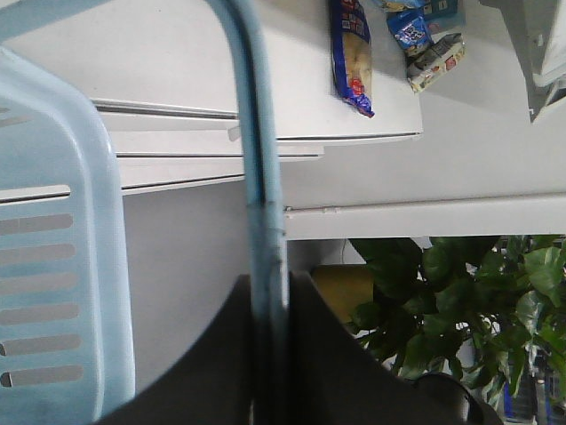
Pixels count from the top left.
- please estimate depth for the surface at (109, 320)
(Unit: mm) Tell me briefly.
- The camera is separated from the surface at (109, 320) by 255 mm.
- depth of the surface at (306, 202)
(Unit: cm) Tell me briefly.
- The distance from the camera to the surface at (306, 202) is 165.4 cm.
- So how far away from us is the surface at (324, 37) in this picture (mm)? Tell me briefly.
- The surface at (324, 37) appears at a camera distance of 663 mm.
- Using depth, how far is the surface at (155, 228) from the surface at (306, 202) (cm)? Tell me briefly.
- The surface at (306, 202) lies at a distance from the surface at (155, 228) of about 59.7 cm.
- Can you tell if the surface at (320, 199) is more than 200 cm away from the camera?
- nope
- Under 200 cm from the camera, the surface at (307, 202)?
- yep
